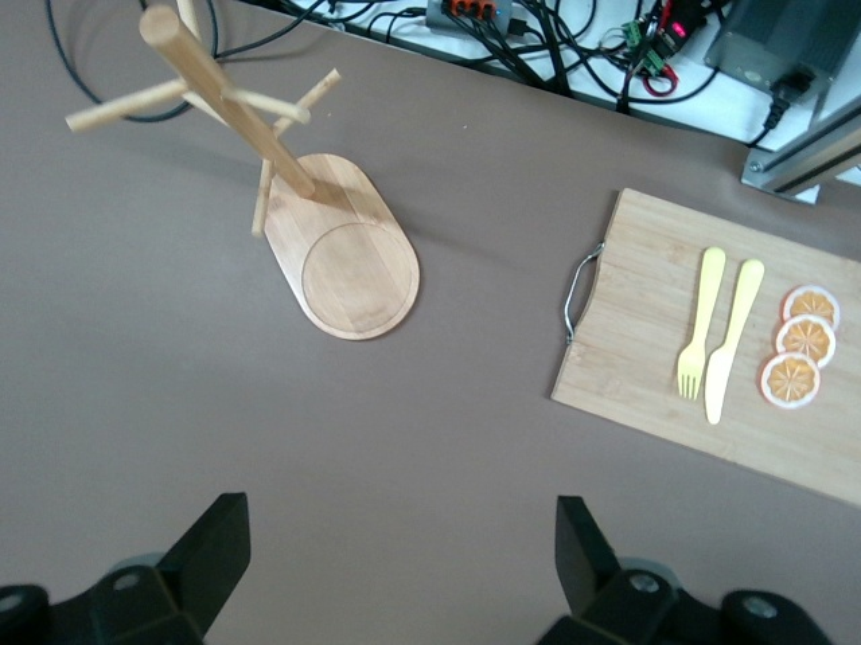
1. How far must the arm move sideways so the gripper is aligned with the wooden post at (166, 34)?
left: 0.145 meters
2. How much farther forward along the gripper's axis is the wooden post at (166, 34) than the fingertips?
0.153 meters
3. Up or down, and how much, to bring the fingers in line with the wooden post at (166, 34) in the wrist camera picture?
up: 0.219 meters
